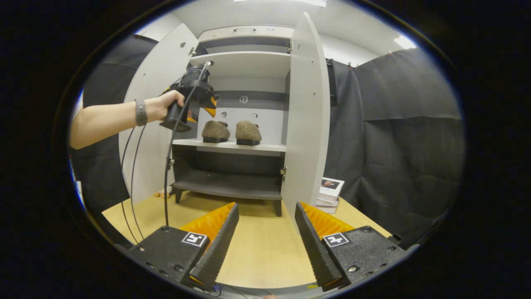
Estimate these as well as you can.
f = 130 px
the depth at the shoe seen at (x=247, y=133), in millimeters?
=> Somewhere near 401mm.
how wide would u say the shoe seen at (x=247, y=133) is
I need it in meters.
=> roughly 0.079m
